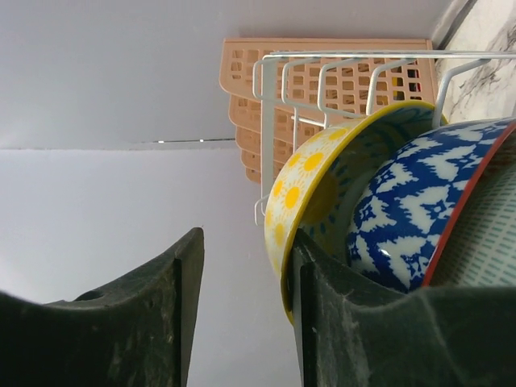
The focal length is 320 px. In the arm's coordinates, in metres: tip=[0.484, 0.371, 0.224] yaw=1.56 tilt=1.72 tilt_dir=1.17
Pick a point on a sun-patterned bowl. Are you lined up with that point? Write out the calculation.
Sun-patterned bowl: pixel (309, 195)
Going straight down, the gripper lands at: (269, 236)
Error right in the image: about -0.009 m, after correcting for the viewing angle (in raw pixels, the point is right of the landing spot)
Error up in the image: about -0.027 m, after correcting for the viewing angle (in raw pixels, the point is above the landing spot)
Image right, in the arm's axes = (cos(yaw), sin(yaw)) = (cos(1.56), sin(1.56)) = (0.011, 1.000)
Image up, in the arm's axes = (-sin(yaw), cos(yaw)) = (-1.000, 0.011)
Move = error right * image right + error up * image up = -0.009 * (0.011, 1.000) + (-0.027) * (-1.000, 0.011) = (0.027, -0.009) m
Goal = tip + move = (0.484, 0.371) + (0.027, -0.009) = (0.511, 0.362) m
Distance to move = sqrt(0.027^2 + (-0.009)^2) = 0.028 m
Lined up (within 0.02 m)? 0.028 >= 0.02, so no
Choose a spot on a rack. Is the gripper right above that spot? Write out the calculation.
Rack: pixel (264, 80)
Going straight down, the gripper lands at: (269, 236)
Error right in the image: about 0.168 m
Error up in the image: about -0.043 m, after correcting for the viewing angle (in raw pixels, the point is above the landing spot)
Image right, in the arm's axes = (cos(yaw), sin(yaw)) = (cos(1.56), sin(1.56)) = (0.011, 1.000)
Image up, in the arm's axes = (-sin(yaw), cos(yaw)) = (-1.000, 0.011)
Move = error right * image right + error up * image up = 0.168 * (0.011, 1.000) + (-0.043) * (-1.000, 0.011) = (0.045, 0.168) m
Goal = tip + move = (0.484, 0.371) + (0.045, 0.168) = (0.529, 0.539) m
Distance to move = sqrt(0.045^2 + 0.168^2) = 0.174 m
Lined up (within 0.02 m)? 0.174 >= 0.02, so no
